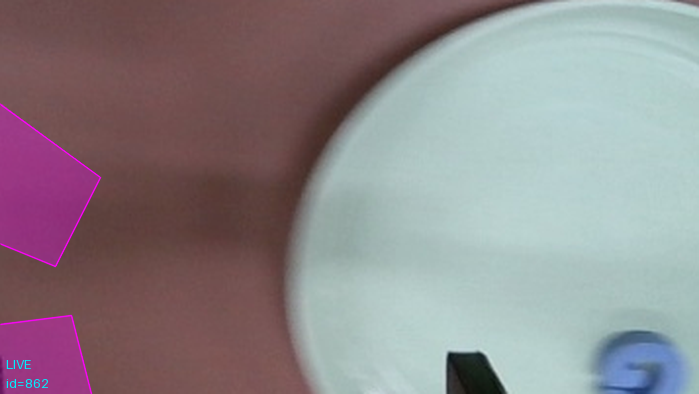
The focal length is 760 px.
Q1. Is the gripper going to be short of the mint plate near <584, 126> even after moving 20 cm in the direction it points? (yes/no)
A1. no

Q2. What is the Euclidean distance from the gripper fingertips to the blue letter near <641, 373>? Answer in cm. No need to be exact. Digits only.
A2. 19

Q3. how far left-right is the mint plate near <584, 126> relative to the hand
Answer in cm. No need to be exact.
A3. 12 to the right

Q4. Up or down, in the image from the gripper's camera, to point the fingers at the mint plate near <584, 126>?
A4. up

